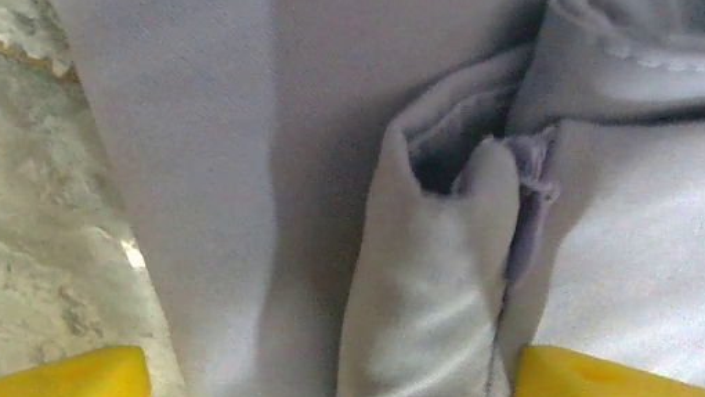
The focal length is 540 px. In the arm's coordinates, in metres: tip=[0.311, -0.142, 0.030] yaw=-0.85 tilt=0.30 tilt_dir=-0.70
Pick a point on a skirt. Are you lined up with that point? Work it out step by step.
Skirt: pixel (427, 296)
Spot straight below the gripper: (330, 375)
Gap right in the picture ≈ 0.014 m
Gap up in the picture ≈ 0.019 m
Picture right, in the arm's axes = (cos(yaw), sin(yaw)) = (cos(-0.85), sin(-0.85)) = (0.660, -0.751)
Picture up, in the arm's axes = (-sin(yaw), cos(yaw)) = (0.751, 0.660)
Move = gap right * picture right + gap up * picture up = 0.014 * (0.660, -0.751) + 0.019 * (0.751, 0.660) = (0.024, 0.002) m
Goal = tip + move = (0.311, -0.142) + (0.024, 0.002) = (0.335, -0.140) m
Distance to move = sqrt(0.024^2 + 0.002^2) = 0.024 m
Lined up (within 0.02 m)? 0.024 >= 0.02, so no
